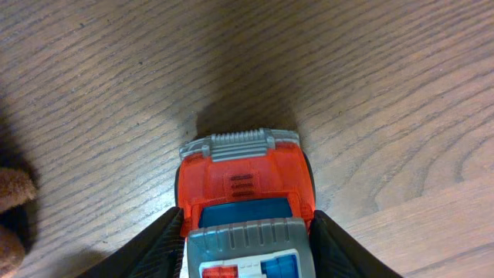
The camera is 5.1 inches above the table.
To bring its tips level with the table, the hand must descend 1.8 inches.
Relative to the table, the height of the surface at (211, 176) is 1.7 inches.
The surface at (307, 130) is 0.0 inches above the table.
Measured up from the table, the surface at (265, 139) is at 1.4 inches.
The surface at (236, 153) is 1.5 inches above the table.
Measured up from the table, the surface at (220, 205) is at 2.0 inches.
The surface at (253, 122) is 0.0 inches above the table.
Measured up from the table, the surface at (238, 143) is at 1.3 inches.
